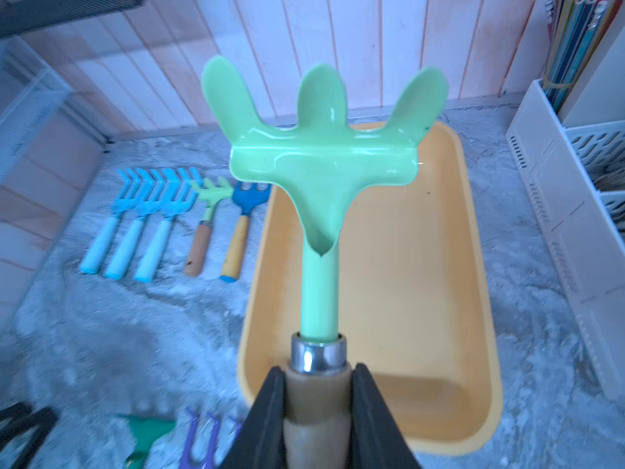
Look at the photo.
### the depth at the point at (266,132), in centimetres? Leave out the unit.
9

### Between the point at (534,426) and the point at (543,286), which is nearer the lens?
point at (534,426)

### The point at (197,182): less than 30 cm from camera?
No.

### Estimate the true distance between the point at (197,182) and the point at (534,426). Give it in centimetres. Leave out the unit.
57

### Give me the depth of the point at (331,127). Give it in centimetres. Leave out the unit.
9

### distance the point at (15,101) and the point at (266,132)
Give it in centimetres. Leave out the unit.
69

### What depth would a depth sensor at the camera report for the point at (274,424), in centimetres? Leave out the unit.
6

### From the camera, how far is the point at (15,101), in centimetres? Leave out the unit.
49

